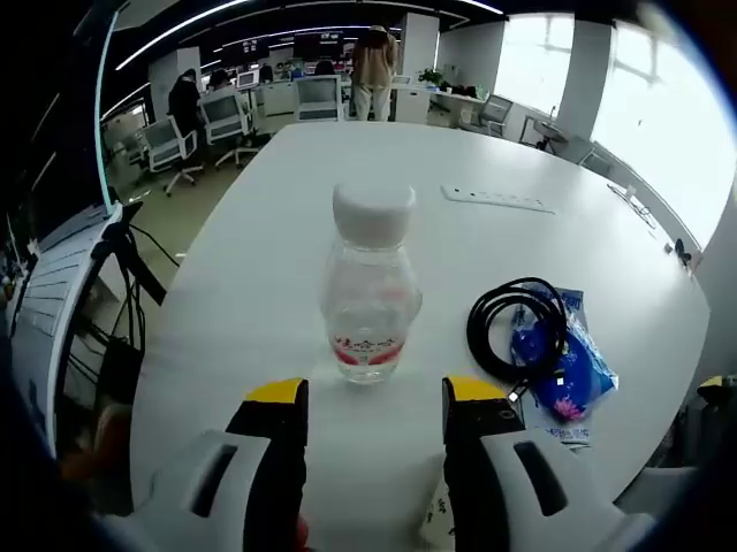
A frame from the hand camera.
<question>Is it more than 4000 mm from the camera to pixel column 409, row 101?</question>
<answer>no</answer>
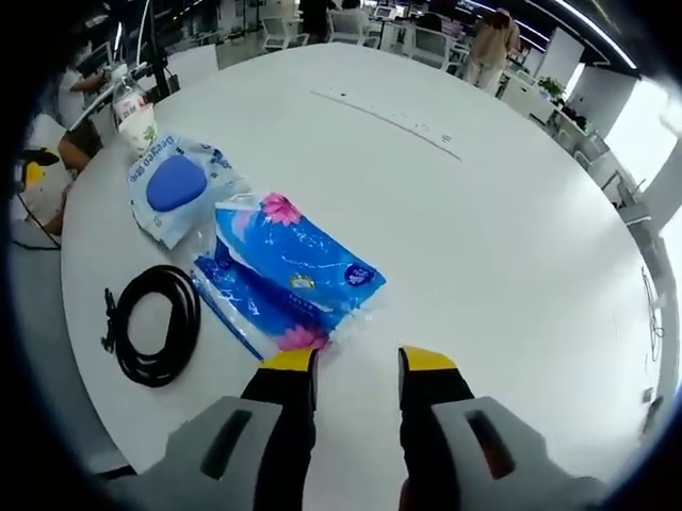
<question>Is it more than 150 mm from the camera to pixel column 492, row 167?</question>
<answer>yes</answer>
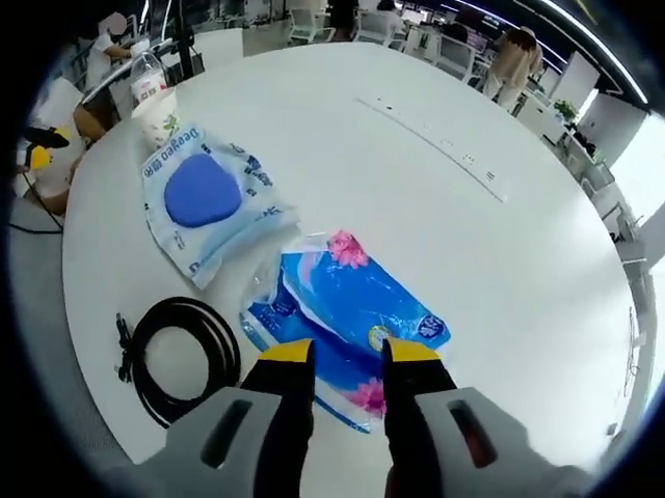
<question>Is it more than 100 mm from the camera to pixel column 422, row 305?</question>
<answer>yes</answer>
